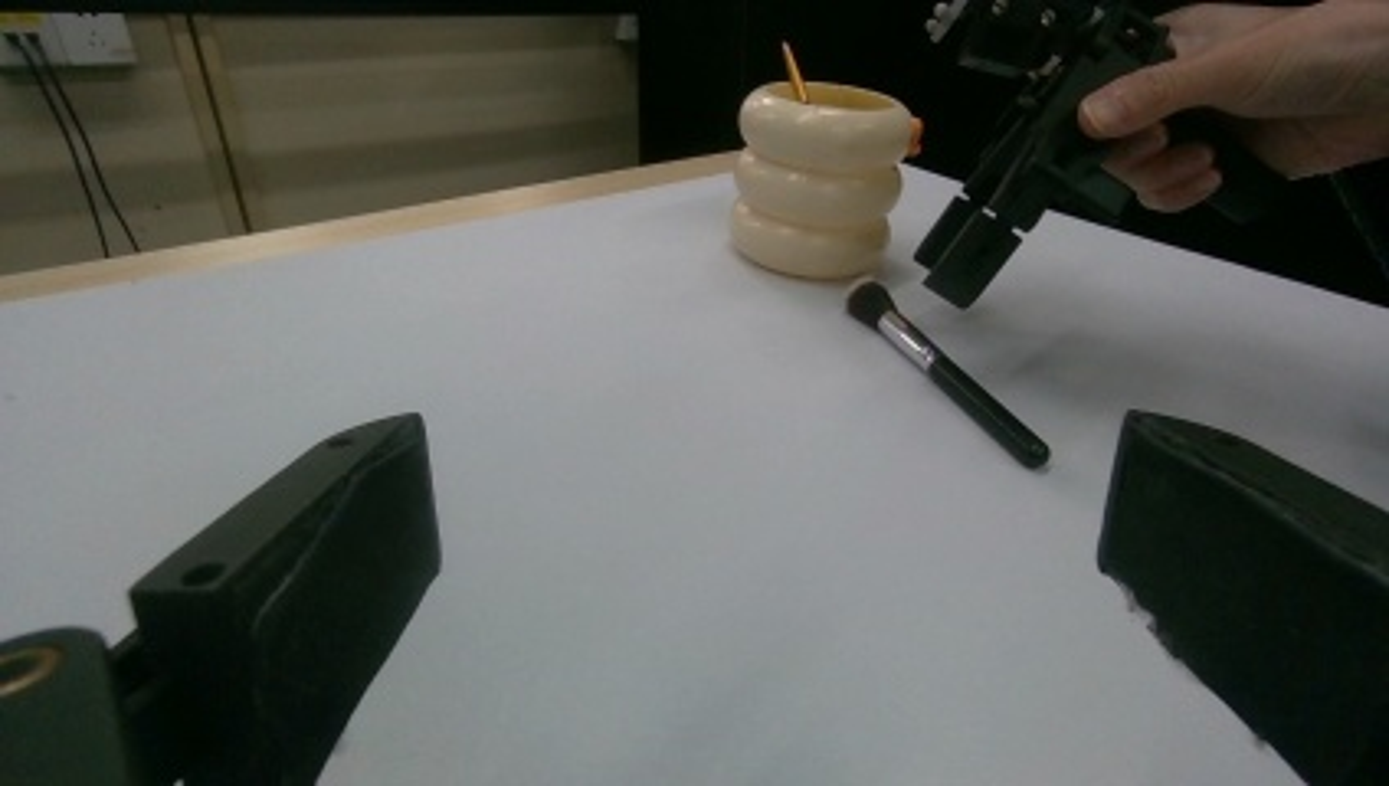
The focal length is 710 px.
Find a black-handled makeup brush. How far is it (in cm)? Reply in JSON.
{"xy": [869, 302], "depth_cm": 38.5}
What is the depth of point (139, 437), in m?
0.262
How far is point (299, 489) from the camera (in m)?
0.068
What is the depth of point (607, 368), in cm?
33.0
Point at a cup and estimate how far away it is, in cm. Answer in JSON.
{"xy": [817, 175], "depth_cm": 39.7}
